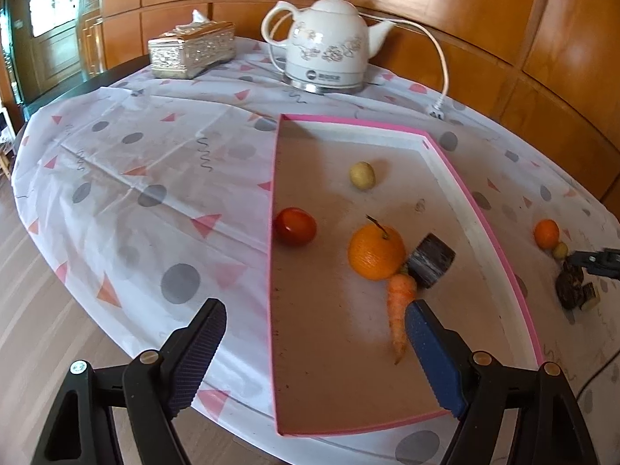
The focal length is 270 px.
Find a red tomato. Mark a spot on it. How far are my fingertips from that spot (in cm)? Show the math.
Where the fingertips would meet: at (314, 298), depth ≈ 13.1 cm
Red tomato: at (293, 225), depth ≈ 18.6 cm
Ahead = object depth - fingertip depth = 18.6 - 13.1 = 5.5 cm
Right of the fingertips ≈ -1.4 cm
Down from the fingertips ≈ -3.6 cm
Total distance = sqrt(ahead^2 + right^2 + down^2) = sqrt(5.5^2 + (-1.4)^2 + (-3.6)^2) = 6.7 cm
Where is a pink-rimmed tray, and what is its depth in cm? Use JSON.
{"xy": [337, 380], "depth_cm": 14.2}
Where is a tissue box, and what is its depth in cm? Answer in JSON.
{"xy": [185, 50], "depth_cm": 38.8}
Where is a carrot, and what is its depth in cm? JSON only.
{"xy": [401, 285], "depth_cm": 16.8}
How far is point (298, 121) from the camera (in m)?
0.294
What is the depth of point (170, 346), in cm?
7.4
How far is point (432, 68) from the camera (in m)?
0.444
